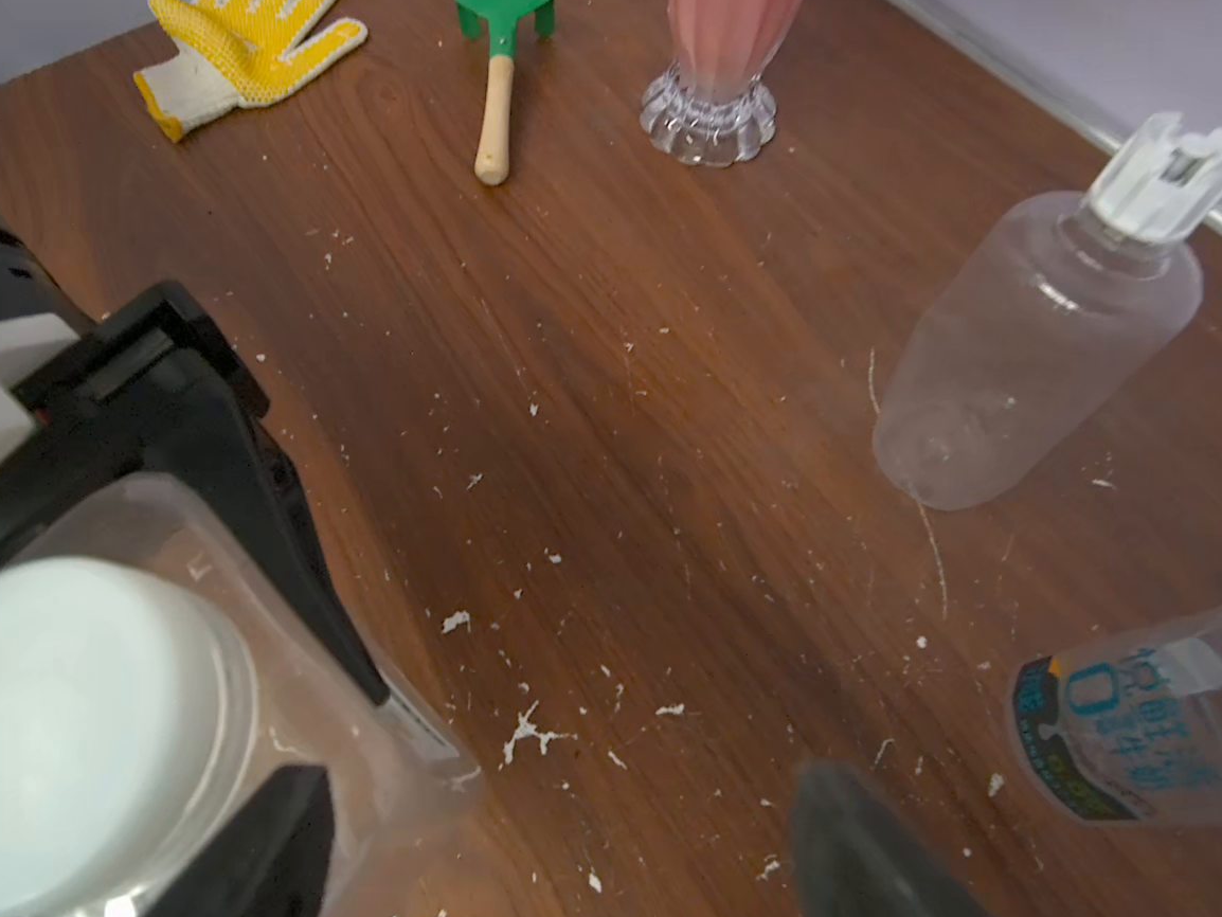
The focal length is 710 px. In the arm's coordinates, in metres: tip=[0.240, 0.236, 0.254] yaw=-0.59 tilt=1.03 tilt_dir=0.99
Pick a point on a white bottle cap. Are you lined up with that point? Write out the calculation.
White bottle cap: pixel (59, 734)
Spot straight below the gripper: (531, 861)
Offset right in the image: about -0.056 m
Offset up in the image: about 0.005 m
Image right, in the arm's axes = (cos(yaw), sin(yaw)) = (cos(-0.59), sin(-0.59)) = (0.831, -0.556)
Image up, in the arm's axes = (-sin(yaw), cos(yaw)) = (0.556, 0.831)
Move = offset right * image right + offset up * image up = -0.056 * (0.831, -0.556) + 0.005 * (0.556, 0.831) = (-0.044, 0.035) m
New position = tip + move = (0.240, 0.236) + (-0.044, 0.035) = (0.196, 0.271) m
Distance to move = sqrt((-0.044)^2 + 0.035^2) = 0.056 m
Lined up (within 0.02 m)? 0.056 >= 0.02, so no
